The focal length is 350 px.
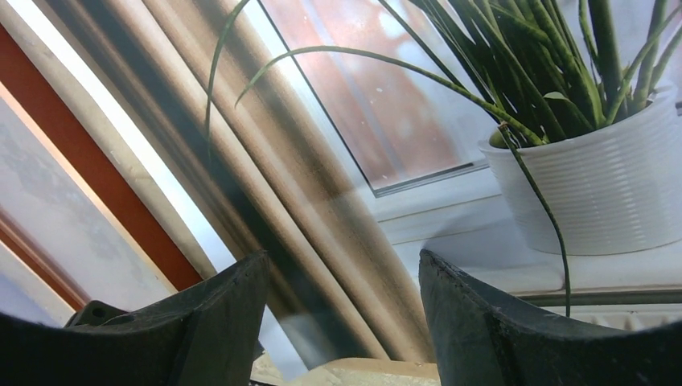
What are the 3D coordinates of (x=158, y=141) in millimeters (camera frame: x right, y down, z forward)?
(-96, -28, 176)

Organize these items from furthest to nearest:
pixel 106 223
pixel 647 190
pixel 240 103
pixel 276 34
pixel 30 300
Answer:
pixel 30 300, pixel 106 223, pixel 240 103, pixel 276 34, pixel 647 190

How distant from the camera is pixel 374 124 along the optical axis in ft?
0.404

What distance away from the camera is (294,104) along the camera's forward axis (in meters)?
0.132

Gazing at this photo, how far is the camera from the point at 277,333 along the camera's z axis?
0.225m

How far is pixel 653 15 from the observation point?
0.256ft

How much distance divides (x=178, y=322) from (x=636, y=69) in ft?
0.394

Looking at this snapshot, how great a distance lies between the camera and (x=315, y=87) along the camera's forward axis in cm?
12.4

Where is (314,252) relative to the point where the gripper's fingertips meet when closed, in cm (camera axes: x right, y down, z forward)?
(-1.5, 0.1, 2.8)

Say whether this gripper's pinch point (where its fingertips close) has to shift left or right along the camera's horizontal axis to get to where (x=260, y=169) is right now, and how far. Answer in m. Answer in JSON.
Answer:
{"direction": "left", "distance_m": 0.037}

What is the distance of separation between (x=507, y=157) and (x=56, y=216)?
398 millimetres

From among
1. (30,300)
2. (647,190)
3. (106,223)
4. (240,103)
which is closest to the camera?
(647,190)

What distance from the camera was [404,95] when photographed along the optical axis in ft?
0.370

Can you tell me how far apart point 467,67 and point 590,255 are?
7.5cm

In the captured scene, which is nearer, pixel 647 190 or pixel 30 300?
pixel 647 190

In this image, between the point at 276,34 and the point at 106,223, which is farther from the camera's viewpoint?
the point at 106,223

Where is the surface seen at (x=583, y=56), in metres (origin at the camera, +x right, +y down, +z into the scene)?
(0.060, -0.036, 0.087)

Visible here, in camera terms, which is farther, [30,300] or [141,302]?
[30,300]

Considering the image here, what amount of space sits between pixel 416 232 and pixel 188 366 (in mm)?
96

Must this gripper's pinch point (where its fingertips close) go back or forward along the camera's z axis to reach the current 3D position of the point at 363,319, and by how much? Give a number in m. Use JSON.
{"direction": "forward", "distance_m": 0.045}

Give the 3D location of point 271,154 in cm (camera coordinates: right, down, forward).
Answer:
(-3.3, -1.9, 15.1)

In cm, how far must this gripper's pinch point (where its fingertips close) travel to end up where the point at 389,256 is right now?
2.3

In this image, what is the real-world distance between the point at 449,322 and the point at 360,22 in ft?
0.309

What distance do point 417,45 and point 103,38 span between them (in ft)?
0.467

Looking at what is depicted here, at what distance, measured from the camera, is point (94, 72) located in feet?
0.552

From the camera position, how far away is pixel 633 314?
12.0 centimetres

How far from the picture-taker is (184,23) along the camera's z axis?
0.436ft
